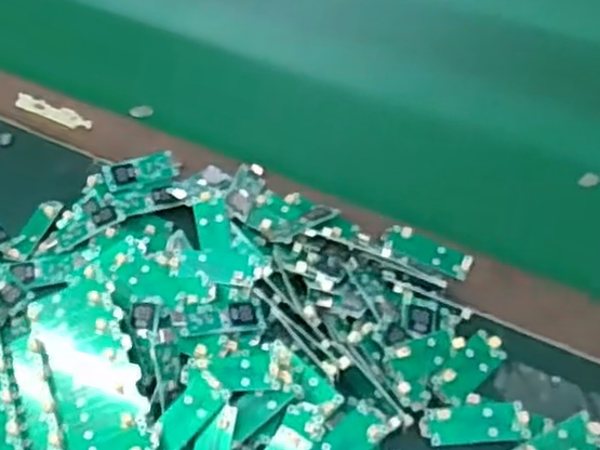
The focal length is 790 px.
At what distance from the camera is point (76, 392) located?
0.403 m

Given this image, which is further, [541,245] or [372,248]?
[541,245]

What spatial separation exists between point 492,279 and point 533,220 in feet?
0.748

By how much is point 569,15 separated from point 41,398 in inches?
21.15

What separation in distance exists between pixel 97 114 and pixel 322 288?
0.715 ft

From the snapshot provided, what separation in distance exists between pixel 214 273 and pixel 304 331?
60 mm

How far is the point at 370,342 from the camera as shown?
0.438 metres

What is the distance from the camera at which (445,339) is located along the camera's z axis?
0.455m

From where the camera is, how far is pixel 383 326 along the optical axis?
0.444 meters

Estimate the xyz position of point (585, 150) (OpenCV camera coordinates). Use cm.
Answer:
(21.8, -5.8, 70.1)

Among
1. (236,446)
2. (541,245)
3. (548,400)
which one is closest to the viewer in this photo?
(236,446)

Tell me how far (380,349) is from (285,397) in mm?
58

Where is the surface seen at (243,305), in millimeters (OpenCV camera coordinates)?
(-32, 45, 445)

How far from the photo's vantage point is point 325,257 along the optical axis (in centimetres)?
47.8

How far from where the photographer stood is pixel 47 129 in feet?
1.753

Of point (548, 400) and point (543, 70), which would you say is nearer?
point (548, 400)

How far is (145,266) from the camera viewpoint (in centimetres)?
45.5

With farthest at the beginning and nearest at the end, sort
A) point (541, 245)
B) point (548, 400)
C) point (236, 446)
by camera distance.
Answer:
point (541, 245), point (548, 400), point (236, 446)

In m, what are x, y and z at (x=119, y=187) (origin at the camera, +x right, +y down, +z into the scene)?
(-0.117, -0.024, 0.501)

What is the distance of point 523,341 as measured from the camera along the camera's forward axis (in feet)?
1.552

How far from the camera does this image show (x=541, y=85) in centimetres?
70.9
